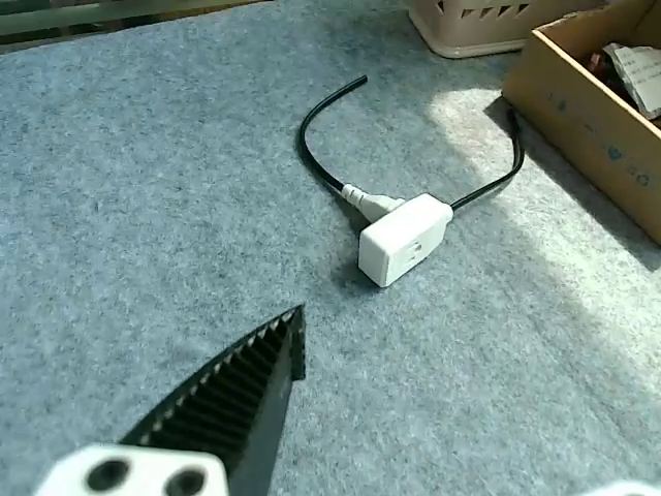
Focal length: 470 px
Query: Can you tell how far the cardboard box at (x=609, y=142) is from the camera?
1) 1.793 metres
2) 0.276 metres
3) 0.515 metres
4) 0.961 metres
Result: 2) 0.276 metres
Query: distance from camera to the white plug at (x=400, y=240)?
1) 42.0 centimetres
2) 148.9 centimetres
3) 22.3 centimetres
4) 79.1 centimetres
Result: 3) 22.3 centimetres
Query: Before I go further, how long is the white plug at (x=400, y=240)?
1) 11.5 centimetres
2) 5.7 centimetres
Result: 2) 5.7 centimetres
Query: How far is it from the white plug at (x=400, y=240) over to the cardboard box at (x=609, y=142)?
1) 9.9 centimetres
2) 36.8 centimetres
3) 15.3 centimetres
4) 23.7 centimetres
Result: 3) 15.3 centimetres
